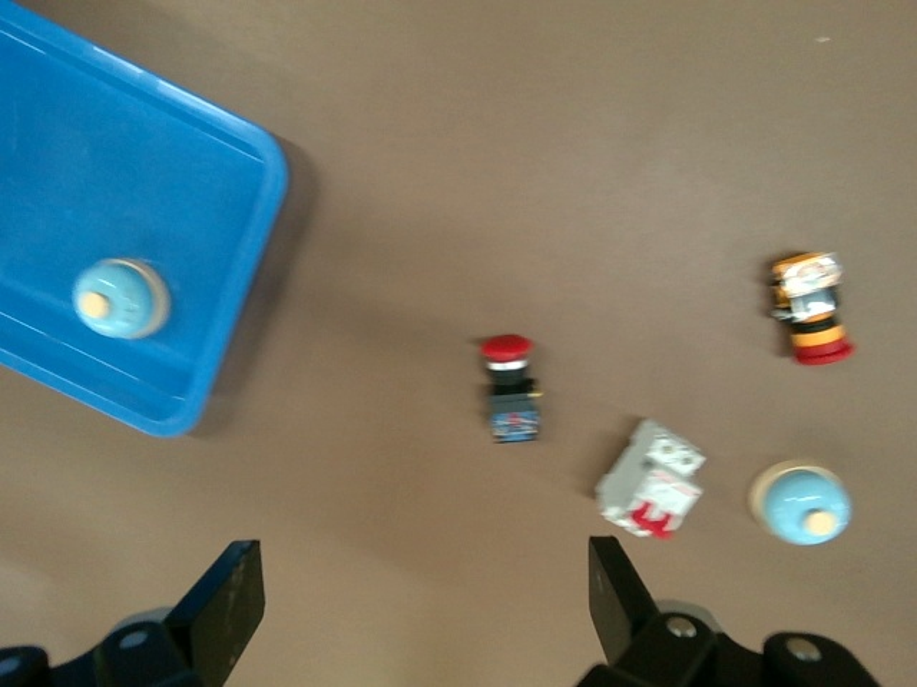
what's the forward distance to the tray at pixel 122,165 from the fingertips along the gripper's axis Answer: Around 0.290 m to go.
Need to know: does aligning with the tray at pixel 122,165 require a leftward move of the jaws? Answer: yes
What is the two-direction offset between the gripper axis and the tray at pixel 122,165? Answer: You'd move 0.252 m to the left and 0.169 m up.
